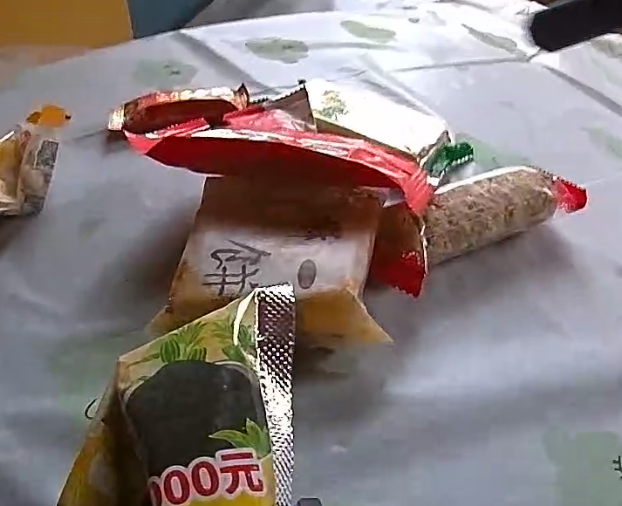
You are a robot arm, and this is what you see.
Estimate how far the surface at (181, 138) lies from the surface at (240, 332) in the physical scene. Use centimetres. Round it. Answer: The Euclidean distance from the surface at (240, 332) to the surface at (181, 138) measures 10 centimetres.
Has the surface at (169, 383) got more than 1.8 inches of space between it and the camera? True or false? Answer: True
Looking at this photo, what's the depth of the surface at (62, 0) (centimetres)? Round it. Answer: Relative to the camera, the surface at (62, 0) sits at a depth of 79 centimetres.
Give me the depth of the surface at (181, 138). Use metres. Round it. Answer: The surface at (181, 138) sits 0.19 metres from the camera.
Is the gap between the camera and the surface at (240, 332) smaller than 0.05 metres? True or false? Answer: False
